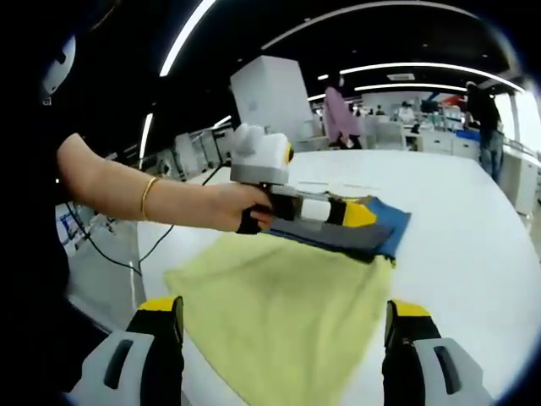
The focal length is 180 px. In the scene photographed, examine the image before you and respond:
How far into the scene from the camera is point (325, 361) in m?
0.13

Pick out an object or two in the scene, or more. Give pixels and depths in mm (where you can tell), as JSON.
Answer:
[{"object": "garment", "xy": [287, 296], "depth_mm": 216}, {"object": "white table", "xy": [456, 220]}]

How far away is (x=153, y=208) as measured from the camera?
0.19 meters

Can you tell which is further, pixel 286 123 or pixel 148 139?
pixel 148 139

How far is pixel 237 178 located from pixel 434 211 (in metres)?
0.38

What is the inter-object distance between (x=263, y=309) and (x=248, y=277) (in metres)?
0.07

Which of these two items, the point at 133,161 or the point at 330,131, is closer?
the point at 330,131

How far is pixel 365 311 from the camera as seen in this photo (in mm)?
163

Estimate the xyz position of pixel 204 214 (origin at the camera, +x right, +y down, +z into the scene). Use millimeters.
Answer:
(-89, -4, 196)

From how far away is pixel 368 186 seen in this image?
1.514ft

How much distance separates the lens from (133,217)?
188 millimetres

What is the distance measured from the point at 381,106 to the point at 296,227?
6770 millimetres

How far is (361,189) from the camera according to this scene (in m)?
0.46

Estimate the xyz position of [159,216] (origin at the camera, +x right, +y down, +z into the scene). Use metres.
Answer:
(-0.156, -0.001, 0.194)

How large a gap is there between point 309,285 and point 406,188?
1.271 feet

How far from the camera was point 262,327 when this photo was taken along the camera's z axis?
18.1 centimetres

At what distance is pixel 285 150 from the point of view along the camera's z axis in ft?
0.65

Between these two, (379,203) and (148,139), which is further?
(148,139)
